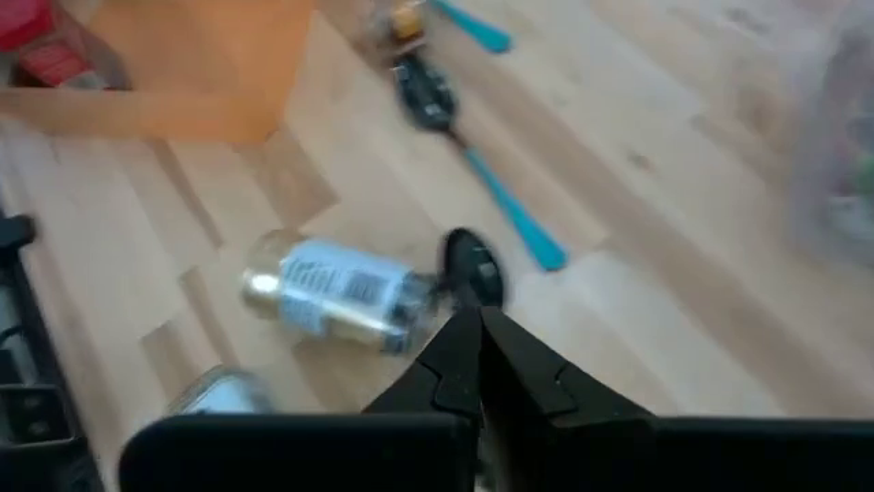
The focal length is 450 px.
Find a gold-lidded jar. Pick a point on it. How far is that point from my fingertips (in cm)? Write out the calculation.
Where the fingertips would meet: at (479, 324), depth ≈ 10.9 cm
Gold-lidded jar: at (342, 293), depth ≈ 25.3 cm
Forward = object depth - fingertip depth = 25.3 - 10.9 = 14.4 cm
Right of the fingertips ≈ -6.4 cm
Down from the fingertips ≈ 0.7 cm
Straight-line distance = √(forward² + right² + down²) = √(14.4² + (-6.4)² + 0.7²) = 15.8 cm
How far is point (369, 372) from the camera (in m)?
0.293
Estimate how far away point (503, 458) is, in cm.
8.1
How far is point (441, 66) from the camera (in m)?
0.375
